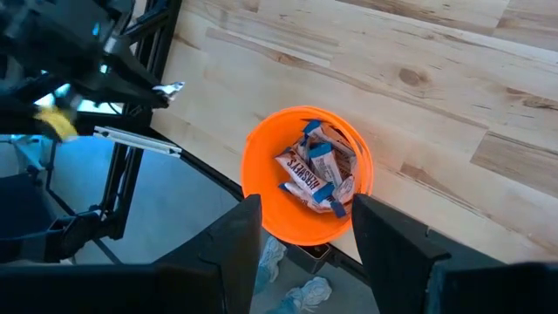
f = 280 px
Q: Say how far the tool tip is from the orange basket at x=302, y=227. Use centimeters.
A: 23.9 centimeters
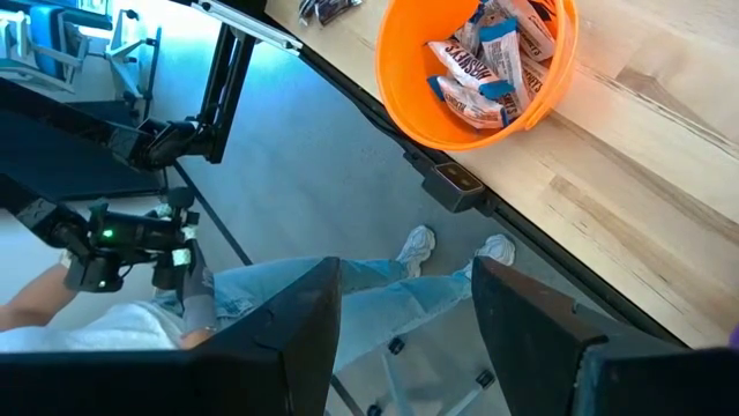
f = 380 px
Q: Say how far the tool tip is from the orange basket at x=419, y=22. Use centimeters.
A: 28.1 centimeters
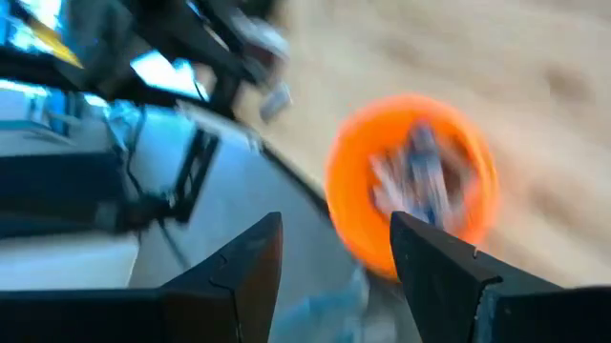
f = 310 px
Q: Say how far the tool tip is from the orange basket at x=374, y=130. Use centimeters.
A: 22.5 centimeters
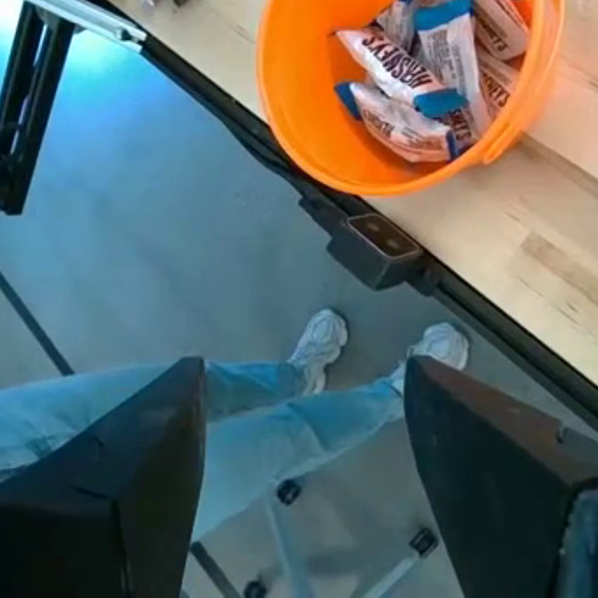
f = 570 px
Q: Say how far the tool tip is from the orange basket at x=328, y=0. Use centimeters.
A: 28.3 centimeters
